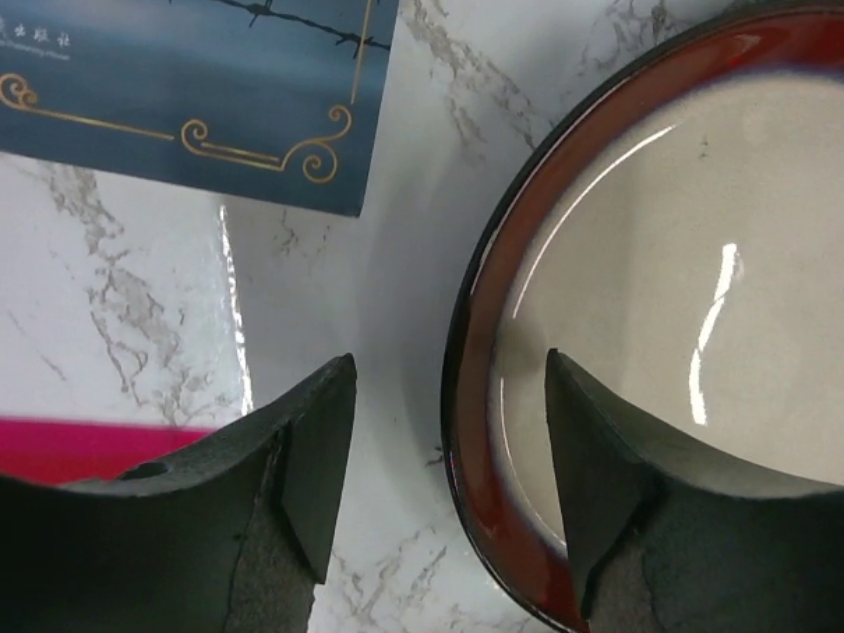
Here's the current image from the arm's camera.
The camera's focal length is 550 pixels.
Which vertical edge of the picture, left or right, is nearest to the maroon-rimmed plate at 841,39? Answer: right
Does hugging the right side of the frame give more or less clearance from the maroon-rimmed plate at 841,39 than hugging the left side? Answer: less
